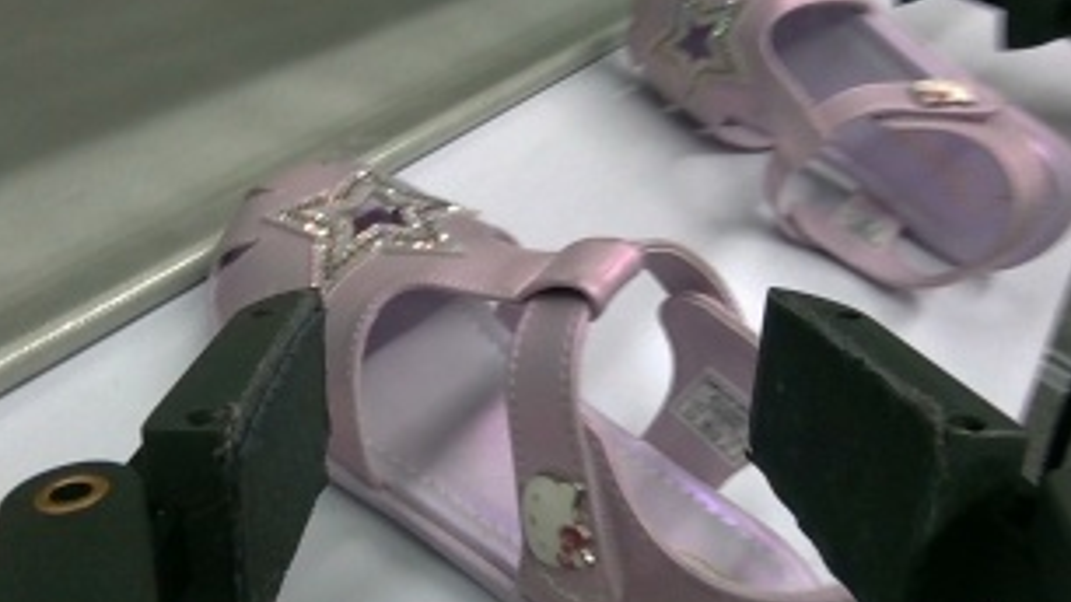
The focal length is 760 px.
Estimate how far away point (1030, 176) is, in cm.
22.6
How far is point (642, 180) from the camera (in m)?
0.29
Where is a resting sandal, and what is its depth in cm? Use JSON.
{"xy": [572, 509], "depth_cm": 12.7}
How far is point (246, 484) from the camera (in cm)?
7.2
